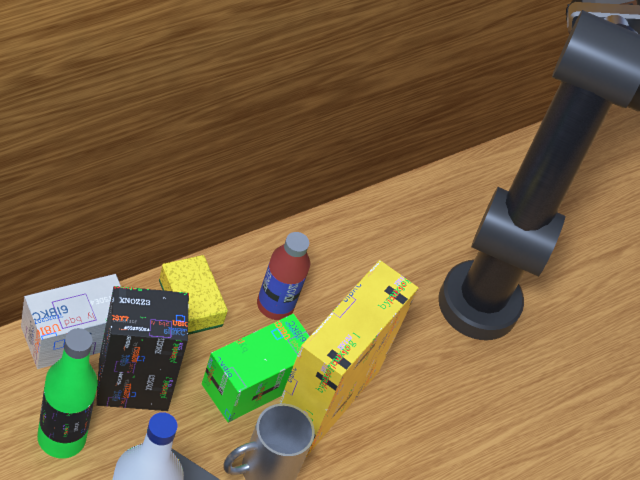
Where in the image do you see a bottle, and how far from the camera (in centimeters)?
(284, 277), 206.4 centimeters

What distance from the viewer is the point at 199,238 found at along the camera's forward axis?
291.2 centimetres

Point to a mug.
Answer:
[279,435]

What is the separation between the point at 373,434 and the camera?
2.076m

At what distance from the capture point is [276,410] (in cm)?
196.0

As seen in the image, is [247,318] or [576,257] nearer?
[247,318]

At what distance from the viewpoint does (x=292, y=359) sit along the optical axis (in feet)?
6.627

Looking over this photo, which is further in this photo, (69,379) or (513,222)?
(513,222)

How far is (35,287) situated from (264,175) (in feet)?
1.467

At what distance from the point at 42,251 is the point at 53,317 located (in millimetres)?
675

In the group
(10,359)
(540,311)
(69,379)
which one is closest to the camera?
(69,379)

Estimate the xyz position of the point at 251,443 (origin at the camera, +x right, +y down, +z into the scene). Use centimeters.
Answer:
(-8.2, 24.3, 192.9)

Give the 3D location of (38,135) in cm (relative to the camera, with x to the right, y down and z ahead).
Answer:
(-41.4, -15.4, 237.4)

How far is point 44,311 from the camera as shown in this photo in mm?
1991

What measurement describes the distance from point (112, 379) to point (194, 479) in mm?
157

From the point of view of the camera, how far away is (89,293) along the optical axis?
2.020 metres

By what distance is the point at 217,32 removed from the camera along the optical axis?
241.3 centimetres

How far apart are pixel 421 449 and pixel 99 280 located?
0.466m

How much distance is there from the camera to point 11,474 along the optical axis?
1939 millimetres
